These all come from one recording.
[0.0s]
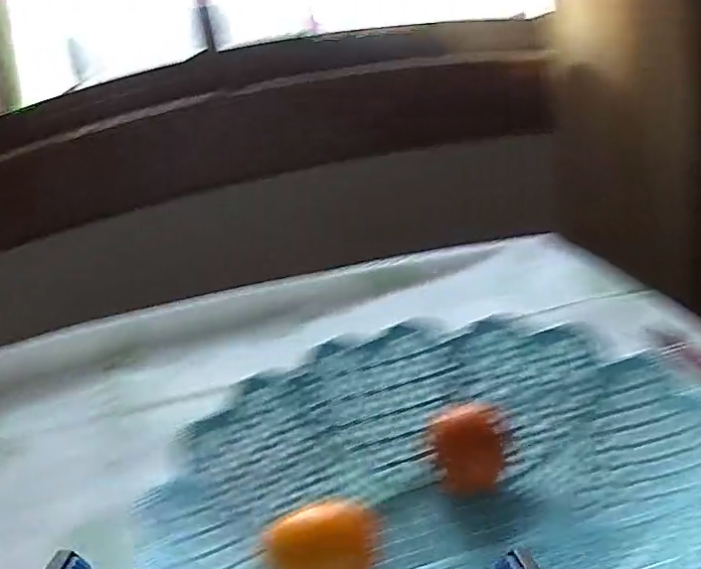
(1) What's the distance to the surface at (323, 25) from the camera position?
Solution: 84 cm
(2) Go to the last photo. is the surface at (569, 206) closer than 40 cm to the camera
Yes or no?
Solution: no
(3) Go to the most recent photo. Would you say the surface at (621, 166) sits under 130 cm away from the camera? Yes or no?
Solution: yes
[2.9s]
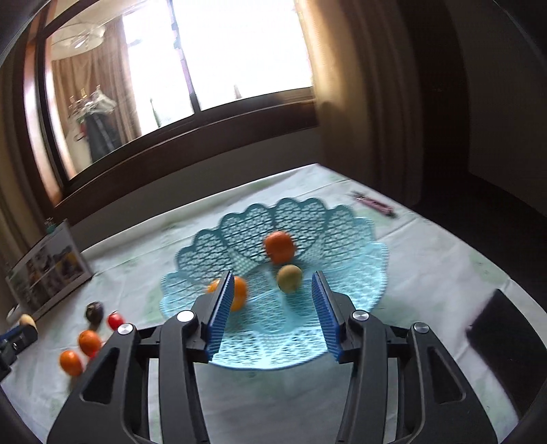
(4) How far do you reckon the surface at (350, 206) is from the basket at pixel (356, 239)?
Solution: 14 cm
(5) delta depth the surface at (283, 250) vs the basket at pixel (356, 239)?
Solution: 3 cm
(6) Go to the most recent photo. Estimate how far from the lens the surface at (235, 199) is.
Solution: 45 cm
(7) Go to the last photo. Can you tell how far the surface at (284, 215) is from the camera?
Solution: 28 cm
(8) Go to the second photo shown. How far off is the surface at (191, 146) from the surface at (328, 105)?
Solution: 54 cm
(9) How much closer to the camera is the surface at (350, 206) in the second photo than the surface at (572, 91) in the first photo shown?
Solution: 45 cm
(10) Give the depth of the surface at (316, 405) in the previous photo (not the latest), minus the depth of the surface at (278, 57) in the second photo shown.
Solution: -42 cm
